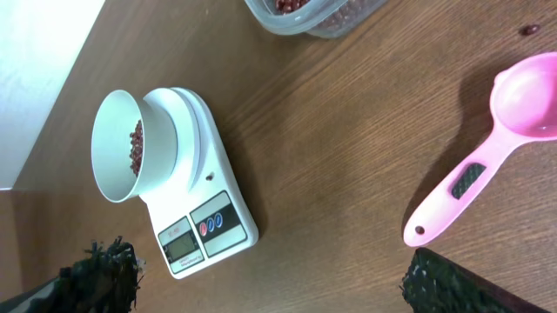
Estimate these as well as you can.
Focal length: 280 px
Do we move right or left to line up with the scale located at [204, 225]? left
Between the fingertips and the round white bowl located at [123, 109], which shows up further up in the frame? The round white bowl located at [123, 109] is further up in the frame.
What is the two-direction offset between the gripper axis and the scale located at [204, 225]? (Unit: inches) The gripper should go 3.2 inches left and 5.0 inches down.
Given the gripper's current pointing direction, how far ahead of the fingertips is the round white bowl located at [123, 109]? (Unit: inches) 9.8 inches along the approach axis.
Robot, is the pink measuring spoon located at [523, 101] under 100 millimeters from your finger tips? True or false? false
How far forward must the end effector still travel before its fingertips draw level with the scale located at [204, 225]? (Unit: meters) About 0.179 meters.
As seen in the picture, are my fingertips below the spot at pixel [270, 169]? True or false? True.
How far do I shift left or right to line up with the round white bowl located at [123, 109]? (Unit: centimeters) I'd say 18.2 centimeters left.
